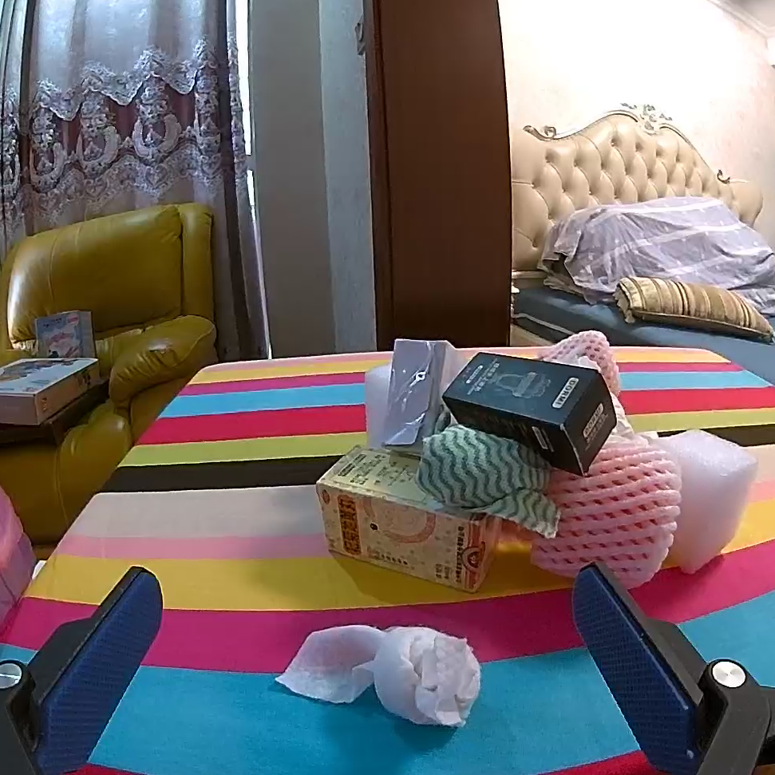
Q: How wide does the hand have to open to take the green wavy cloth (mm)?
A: 38 millimeters.
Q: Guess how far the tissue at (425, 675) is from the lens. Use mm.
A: 181 millimeters.
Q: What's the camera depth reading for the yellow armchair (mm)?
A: 1403 millimeters.
